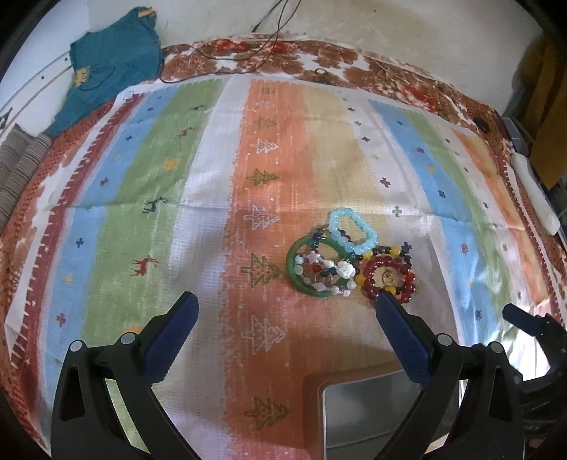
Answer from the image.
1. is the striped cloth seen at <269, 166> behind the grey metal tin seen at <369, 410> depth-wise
Yep.
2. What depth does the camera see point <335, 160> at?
33 centimeters, roughly.
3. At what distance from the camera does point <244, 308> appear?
About 20 centimeters.
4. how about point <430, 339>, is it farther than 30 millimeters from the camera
Yep.
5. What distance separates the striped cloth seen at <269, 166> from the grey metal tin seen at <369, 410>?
Close to 31 centimeters.
